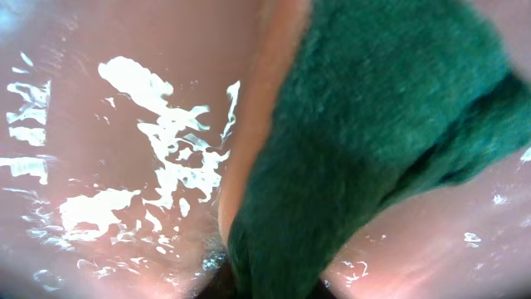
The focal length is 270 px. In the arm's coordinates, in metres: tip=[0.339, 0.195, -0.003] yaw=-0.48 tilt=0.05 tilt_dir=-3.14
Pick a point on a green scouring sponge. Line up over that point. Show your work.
Green scouring sponge: at (374, 124)
Spot straight below the gripper: (263, 239)
Error right in the image ≈ 0.031 m
Error up in the image ≈ 0.046 m
Image right, in the arm's axes = (cos(yaw), sin(yaw)) = (cos(-0.48), sin(-0.48)) = (0.887, -0.462)
Image up, in the arm's axes = (-sin(yaw), cos(yaw)) = (0.462, 0.887)
Move = error right × image right + error up × image up = 0.031 × (0.887, -0.462) + 0.046 × (0.462, 0.887) = (0.049, 0.026) m
New position = tip + move = (0.339, 0.195) + (0.049, 0.026) = (0.388, 0.221) m
Length of the move = √(0.049² + 0.026²) = 0.055 m
Lined up before the move (within 0.02 m)? 0.055 ≥ 0.02, so no
